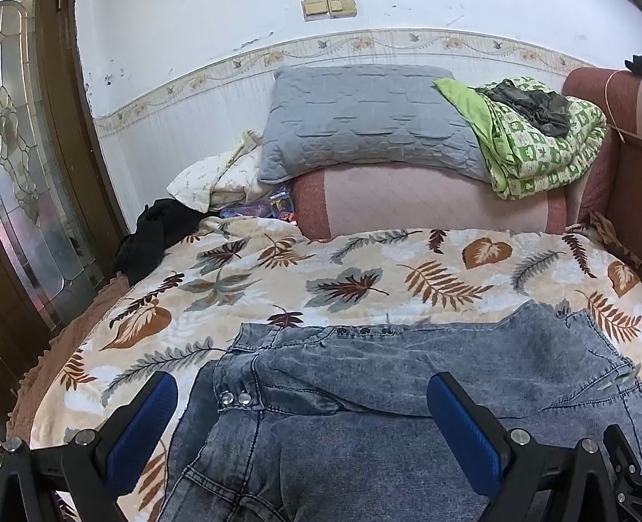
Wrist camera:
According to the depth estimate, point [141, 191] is 44.2 in from the camera.
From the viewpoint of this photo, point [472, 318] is 16.7 in away.
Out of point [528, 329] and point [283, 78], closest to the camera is point [528, 329].
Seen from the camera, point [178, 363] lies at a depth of 16.0 in.
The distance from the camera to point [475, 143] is 23.8 in.
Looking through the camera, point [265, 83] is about 34.1 in away.
